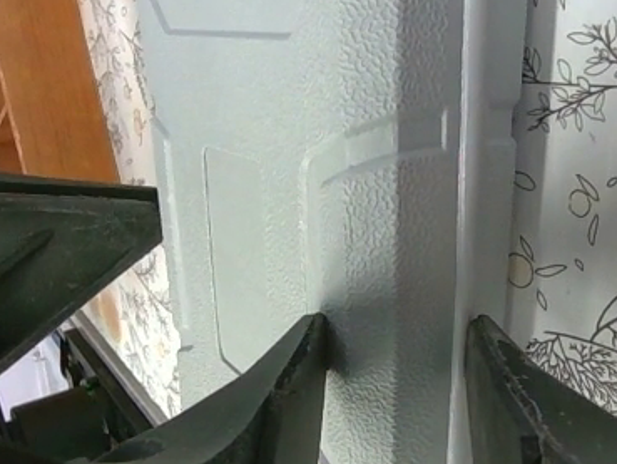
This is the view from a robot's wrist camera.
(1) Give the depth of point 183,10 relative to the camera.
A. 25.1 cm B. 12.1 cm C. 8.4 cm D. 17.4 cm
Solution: D. 17.4 cm
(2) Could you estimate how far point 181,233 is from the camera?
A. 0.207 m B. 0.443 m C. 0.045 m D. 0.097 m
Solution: A. 0.207 m
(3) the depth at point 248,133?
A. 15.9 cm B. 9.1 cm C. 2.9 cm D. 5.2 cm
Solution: A. 15.9 cm
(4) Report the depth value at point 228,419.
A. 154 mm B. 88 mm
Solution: B. 88 mm
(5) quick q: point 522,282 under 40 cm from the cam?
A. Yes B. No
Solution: A. Yes
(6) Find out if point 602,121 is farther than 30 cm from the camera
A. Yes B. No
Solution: B. No
